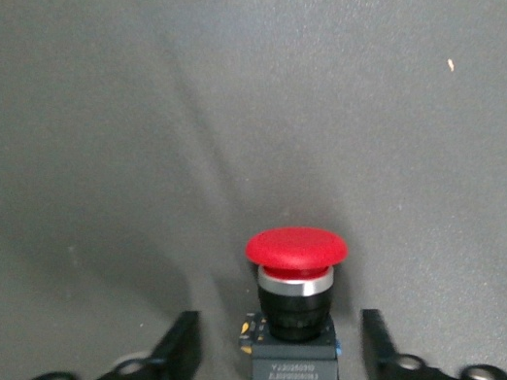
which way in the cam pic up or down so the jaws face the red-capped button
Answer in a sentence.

In my own camera frame, to point at the red-capped button I have to go up.

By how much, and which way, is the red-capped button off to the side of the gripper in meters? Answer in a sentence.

Lining my fingers up with the red-capped button takes a sideways move of 0.005 m right.

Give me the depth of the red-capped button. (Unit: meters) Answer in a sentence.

The picture puts the red-capped button at a depth of 0.135 m.

